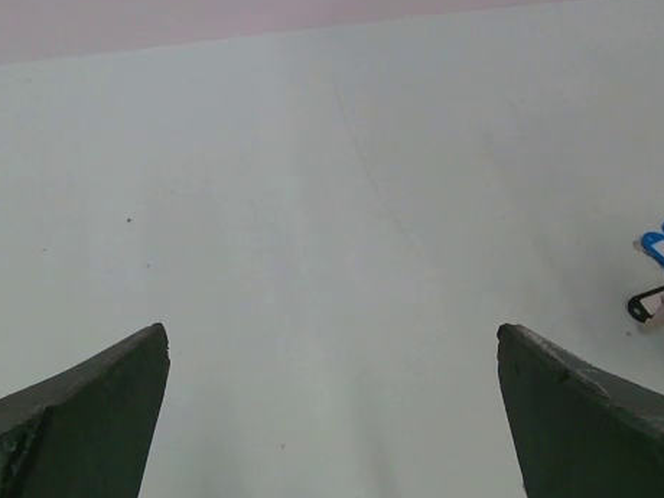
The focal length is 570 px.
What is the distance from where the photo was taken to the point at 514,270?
1.430 feet

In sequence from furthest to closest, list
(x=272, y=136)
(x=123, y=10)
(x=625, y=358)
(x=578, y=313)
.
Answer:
(x=123, y=10) → (x=272, y=136) → (x=578, y=313) → (x=625, y=358)

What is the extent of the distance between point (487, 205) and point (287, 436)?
10.07 inches

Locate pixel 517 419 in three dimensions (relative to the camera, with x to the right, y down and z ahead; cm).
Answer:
(4.4, 4.0, 13.1)

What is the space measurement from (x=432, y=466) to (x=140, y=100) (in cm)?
44.7

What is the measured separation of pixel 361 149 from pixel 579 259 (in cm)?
21.3

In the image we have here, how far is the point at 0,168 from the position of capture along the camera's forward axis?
1.686 ft

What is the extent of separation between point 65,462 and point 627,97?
0.615 m

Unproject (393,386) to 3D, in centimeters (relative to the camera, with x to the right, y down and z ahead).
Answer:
(4.1, 9.3, 37.6)

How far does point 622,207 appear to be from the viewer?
18.70 inches

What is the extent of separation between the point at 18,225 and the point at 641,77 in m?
0.617

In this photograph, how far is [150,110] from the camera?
0.565 meters

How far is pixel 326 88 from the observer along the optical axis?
22.93 inches

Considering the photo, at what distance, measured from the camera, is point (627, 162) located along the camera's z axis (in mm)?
509

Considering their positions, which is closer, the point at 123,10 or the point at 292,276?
the point at 292,276

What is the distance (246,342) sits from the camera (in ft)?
1.311

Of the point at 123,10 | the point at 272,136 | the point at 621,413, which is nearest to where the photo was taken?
the point at 621,413

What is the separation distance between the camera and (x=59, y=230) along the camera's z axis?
18.38 inches

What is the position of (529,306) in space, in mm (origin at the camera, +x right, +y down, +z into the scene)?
(146, 43, 414)

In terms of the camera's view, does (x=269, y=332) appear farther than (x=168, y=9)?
No

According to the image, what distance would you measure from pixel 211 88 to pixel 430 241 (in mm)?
288

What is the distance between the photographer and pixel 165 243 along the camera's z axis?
1.500 ft

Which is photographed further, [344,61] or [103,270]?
[344,61]
